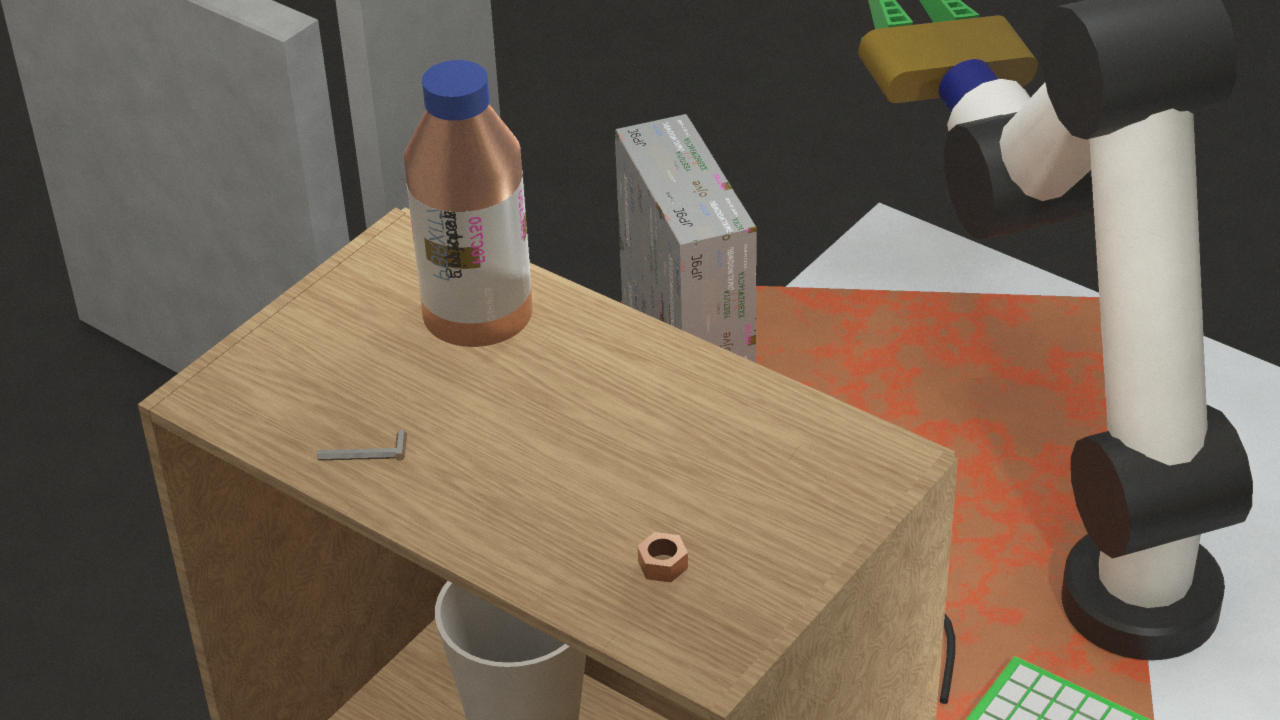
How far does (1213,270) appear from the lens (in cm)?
339.5

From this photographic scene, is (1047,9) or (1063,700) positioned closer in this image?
(1063,700)

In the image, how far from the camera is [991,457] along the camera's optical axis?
6.251 ft

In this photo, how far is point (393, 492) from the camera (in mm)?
1033

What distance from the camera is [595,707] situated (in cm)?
131.8

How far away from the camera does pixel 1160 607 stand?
1725 mm

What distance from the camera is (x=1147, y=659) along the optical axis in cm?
172.6

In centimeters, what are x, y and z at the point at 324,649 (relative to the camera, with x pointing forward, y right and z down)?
(128.6, -17.8, 16.3)

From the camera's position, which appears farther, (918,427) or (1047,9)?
(1047,9)

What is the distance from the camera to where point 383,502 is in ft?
3.373

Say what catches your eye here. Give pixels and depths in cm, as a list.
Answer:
- hex key (368, 453): 104.7 cm
- bottle (467, 212): 105.5 cm

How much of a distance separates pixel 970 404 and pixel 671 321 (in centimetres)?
27.7

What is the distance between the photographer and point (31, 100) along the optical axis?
3.116 meters

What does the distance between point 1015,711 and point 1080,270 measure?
181.0 centimetres

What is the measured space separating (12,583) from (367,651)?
178.5 centimetres

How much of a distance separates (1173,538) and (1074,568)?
0.369ft

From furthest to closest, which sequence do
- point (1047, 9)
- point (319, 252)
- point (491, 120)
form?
point (1047, 9)
point (319, 252)
point (491, 120)

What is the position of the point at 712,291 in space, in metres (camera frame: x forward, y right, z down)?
(1.838, 0.058, -0.055)
